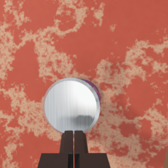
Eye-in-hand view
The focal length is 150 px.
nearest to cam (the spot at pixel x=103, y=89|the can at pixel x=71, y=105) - The can at pixel x=71, y=105
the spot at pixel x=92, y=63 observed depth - 28.6cm
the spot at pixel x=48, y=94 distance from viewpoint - 18.3cm
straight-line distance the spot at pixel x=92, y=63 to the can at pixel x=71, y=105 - 12.9cm
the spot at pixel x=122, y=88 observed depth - 28.0cm
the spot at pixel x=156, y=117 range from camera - 27.4cm
